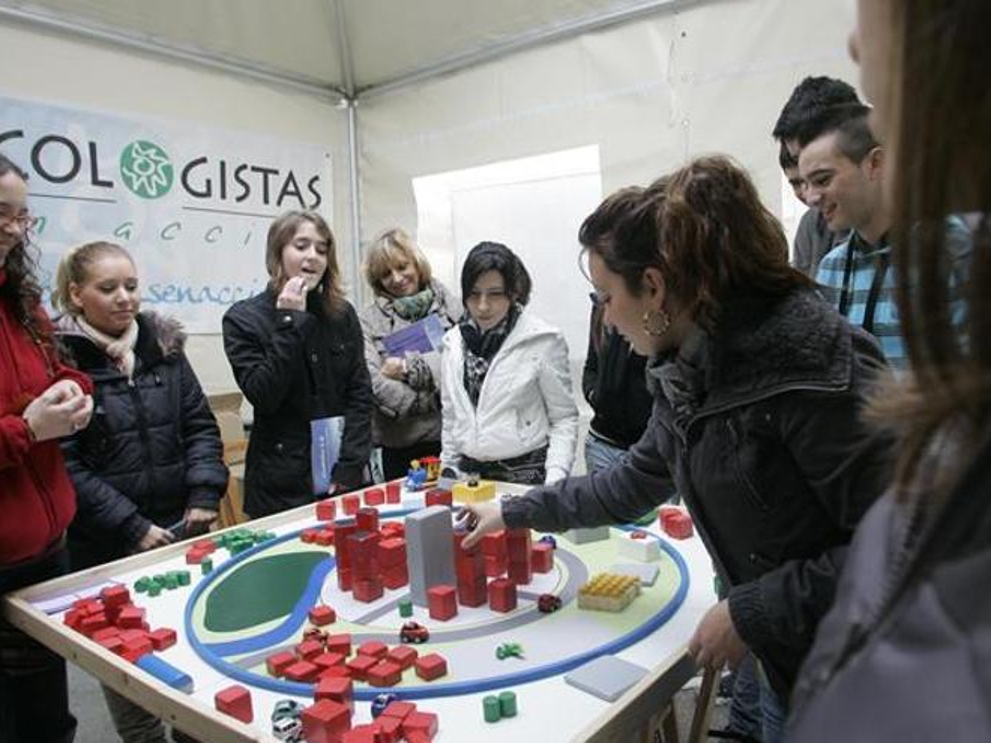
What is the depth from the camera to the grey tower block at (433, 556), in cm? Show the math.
Opposite edges: (418, 510), (425, 606)
Real span across the line of sight ≈ 17.2 cm
Span in pixels = √((425 - 418)² + (606 - 510)²) = 96 px
Focal length ≈ 720 px
Distance = focal length · real span / span in pixels = 720 · 17.2 / 96 = 129.0 cm
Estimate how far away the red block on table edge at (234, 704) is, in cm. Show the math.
Opposite edges: (214, 704), (253, 704)
Real span across the line of sight ≈ 5.0 cm
Span in pixels = 253 - 214 = 39 px
Distance = focal length · real span / span in pixels = 720 · 5.0 / 39 = 92.3 cm
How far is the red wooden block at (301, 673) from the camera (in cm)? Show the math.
Opposite edges: (284, 669), (319, 673)
Real span across the line of sight ≈ 5.0 cm
Span in pixels = √((319 - 284)² + (673 - 669)²) = 35 px
Distance = focal length · real span / span in pixels = 720 · 5.0 / 35 = 102.9 cm
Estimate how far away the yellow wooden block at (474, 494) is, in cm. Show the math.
Opposite edges: (452, 494), (496, 491)
Real span across the line of sight ≈ 10.9 cm
Span in pixels = √((496 - 452)² + (494 - 491)²) = 44 px
Distance = focal length · real span / span in pixels = 720 · 10.9 / 44 = 178.4 cm
